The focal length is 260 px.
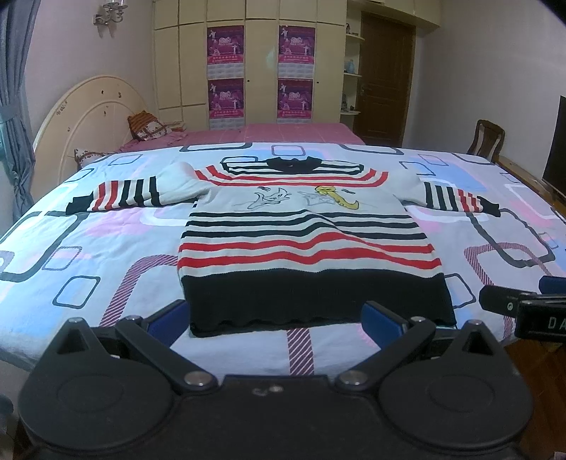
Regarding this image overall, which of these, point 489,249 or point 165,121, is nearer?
point 489,249

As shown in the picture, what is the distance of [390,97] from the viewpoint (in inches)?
116.13

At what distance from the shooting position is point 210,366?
0.236 m

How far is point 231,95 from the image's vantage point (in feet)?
8.082

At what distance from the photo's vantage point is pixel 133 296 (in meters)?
0.303

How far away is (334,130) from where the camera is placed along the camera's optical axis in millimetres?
2023

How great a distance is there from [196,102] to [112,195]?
2.424 m

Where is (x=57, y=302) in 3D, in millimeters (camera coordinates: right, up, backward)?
(-320, -89, -270)

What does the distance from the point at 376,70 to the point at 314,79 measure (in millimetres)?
1032

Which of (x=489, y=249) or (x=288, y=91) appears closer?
(x=489, y=249)

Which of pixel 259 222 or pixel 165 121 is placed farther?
pixel 165 121

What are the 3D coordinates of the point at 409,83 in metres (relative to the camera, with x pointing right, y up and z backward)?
(1.805, 2.182, -2.828)

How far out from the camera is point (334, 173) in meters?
0.643

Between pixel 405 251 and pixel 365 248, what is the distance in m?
0.075

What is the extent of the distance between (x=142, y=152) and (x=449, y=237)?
965mm

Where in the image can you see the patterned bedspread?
(88, 248)

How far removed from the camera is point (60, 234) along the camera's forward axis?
0.401 meters

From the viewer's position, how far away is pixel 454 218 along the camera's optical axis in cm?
48.8
